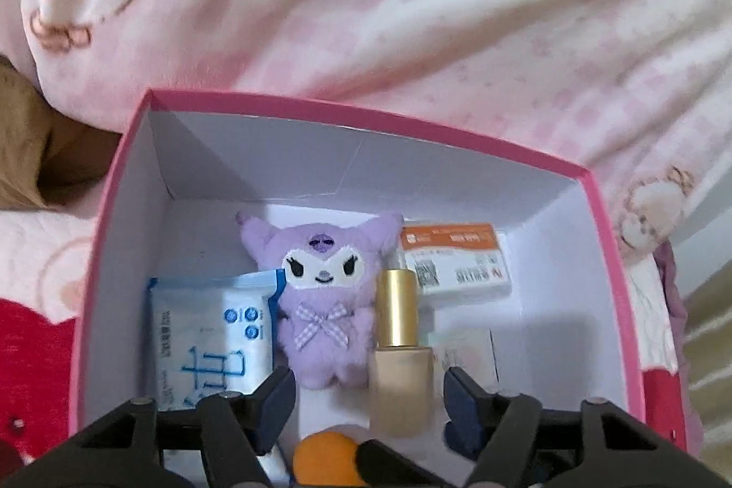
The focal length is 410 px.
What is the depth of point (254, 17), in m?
0.179
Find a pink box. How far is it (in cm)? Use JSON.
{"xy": [197, 158], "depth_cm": 22.0}
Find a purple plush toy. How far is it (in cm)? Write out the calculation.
Pixel: (332, 266)
Edge pixels: (318, 388), (319, 224)
Apparent size = √((319 − 318)² + (388 − 224)²) = 164 px
True size ≈ 10.0 cm
Distance = focal length × true size / apparent size = 410 × 10.0 / 164 = 25.0 cm
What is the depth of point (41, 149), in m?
0.177
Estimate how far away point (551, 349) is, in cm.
28.1
